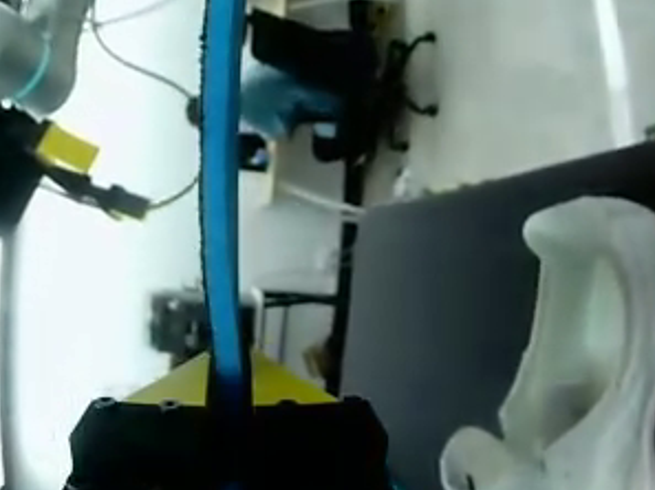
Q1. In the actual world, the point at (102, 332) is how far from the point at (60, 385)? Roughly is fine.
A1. About 56 centimeters

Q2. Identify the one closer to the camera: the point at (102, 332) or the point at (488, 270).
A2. The point at (488, 270)

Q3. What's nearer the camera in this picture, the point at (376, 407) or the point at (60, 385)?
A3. The point at (376, 407)

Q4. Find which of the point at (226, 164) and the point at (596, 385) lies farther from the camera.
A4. The point at (596, 385)

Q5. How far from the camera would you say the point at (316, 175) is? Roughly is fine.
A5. About 303 centimeters

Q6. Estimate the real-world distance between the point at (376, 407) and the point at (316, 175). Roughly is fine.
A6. About 243 centimeters

